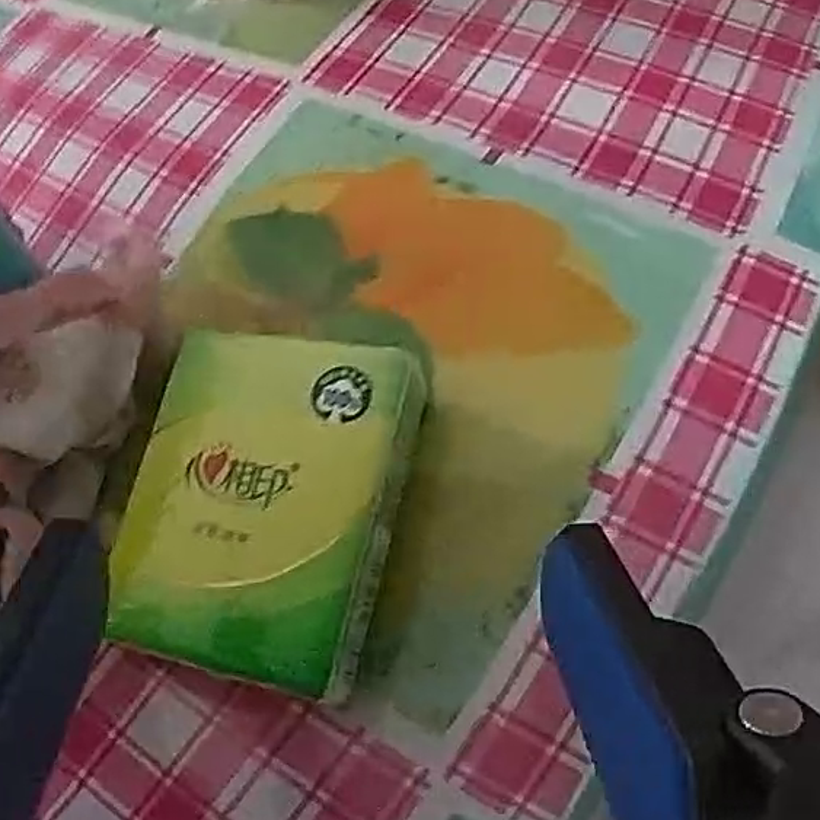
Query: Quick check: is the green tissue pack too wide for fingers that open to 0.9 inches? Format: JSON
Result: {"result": true}
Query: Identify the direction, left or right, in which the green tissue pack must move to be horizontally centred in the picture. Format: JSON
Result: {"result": "right"}
